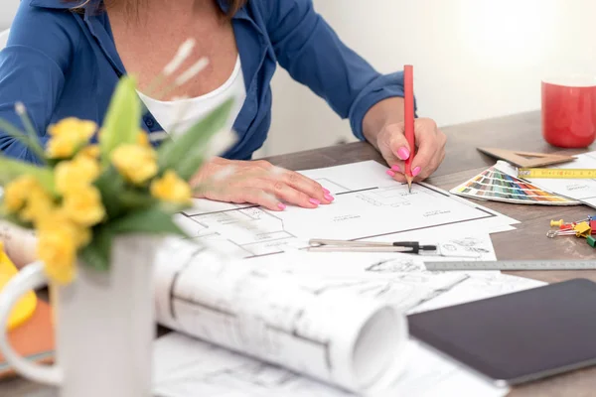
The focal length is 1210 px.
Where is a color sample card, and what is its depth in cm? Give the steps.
Position in the image: (508, 190)
Edge pixels: (452, 189), (579, 202)
Size in pixels = √((579 - 452)² + (202 - 189)²) = 128 px
True size ≈ 16.2 cm
Distance from the camera = focal length · true size / size in pixels = 1210 · 16.2 / 128 = 153.1 cm
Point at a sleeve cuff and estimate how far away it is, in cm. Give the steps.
Position in the image: (374, 97)
Edge pixels: (350, 124), (402, 71)
Size in pixels = √((402 - 350)² + (124 - 71)²) = 74 px
True size ≈ 11.2 cm
Distance from the camera = focal length · true size / size in pixels = 1210 · 11.2 / 74 = 183.1 cm
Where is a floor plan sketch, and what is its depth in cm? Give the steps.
Position in the image: (338, 218)
Edge pixels: (189, 227), (502, 218)
Size in pixels = √((502 - 189)² + (227 - 218)²) = 313 px
True size ≈ 37.0 cm
Distance from the camera = focal length · true size / size in pixels = 1210 · 37.0 / 313 = 143.0 cm
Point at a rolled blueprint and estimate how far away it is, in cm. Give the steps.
Position in the image: (282, 318)
Edge pixels: (155, 276), (403, 357)
Size in pixels = √((403 - 155)² + (357 - 276)²) = 261 px
True size ≈ 23.3 cm
Distance from the camera = focal length · true size / size in pixels = 1210 · 23.3 / 261 = 108.0 cm
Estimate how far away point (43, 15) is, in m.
1.619
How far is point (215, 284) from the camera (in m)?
1.096
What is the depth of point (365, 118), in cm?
179.4
